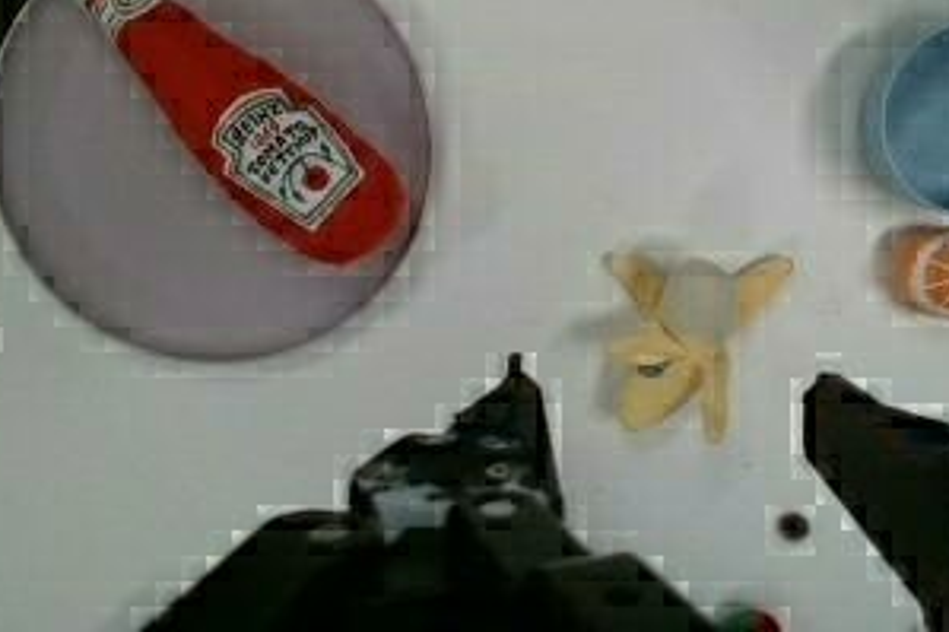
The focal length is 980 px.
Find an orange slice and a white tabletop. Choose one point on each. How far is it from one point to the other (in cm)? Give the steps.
Orange slice: at (947, 268), depth ≈ 54.4 cm
White tabletop: at (515, 74), depth ≈ 55.6 cm
Difference across the image ≈ 26.2 cm
Depth difference = 55.6 − 54.4 = 1.2 cm
Distance = √(difference across the image² + depth difference²) = √(26.2² + 1.2²) = 26.2 cm
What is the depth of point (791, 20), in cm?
56.5
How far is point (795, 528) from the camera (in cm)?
56.2
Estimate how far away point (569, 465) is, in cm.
55.8
